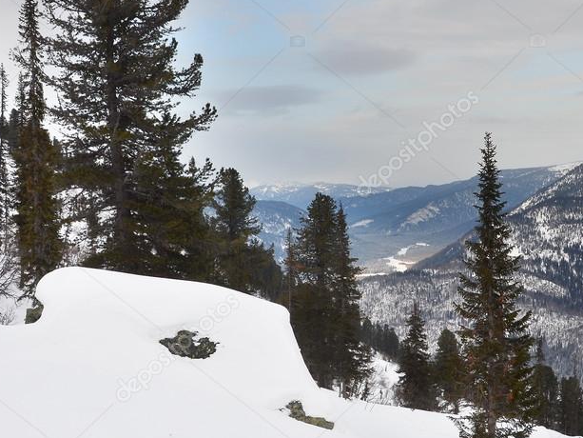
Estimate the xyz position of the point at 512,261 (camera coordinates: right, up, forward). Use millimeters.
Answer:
(8153, -1589, 16998)

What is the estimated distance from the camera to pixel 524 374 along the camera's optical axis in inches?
677

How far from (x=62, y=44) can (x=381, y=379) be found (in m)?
54.8

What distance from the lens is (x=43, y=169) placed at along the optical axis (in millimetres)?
30835

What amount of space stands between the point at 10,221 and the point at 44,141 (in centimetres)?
1655

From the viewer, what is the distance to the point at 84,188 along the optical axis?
62.9 feet

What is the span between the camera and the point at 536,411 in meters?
17.3

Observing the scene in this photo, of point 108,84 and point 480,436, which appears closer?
point 480,436

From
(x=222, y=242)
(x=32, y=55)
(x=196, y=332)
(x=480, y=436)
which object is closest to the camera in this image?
(x=196, y=332)

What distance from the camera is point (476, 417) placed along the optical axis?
648 inches

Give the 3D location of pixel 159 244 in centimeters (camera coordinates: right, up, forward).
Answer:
(-500, -96, 2012)

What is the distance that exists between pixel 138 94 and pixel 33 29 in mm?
15022

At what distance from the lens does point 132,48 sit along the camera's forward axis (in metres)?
19.1

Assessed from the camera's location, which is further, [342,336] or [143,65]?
[342,336]

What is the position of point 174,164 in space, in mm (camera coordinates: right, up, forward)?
(-4459, 2174, 20021)

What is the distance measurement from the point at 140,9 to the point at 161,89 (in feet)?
10.3

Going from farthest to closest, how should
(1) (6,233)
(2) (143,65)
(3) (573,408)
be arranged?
(3) (573,408) > (1) (6,233) > (2) (143,65)

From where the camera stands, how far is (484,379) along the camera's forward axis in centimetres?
1696

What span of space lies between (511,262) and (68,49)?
1783 cm

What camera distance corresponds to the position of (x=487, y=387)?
16.8 meters

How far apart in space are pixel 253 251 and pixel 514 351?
901 inches

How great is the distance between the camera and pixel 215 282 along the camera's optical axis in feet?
95.1

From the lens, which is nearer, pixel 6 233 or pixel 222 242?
pixel 222 242
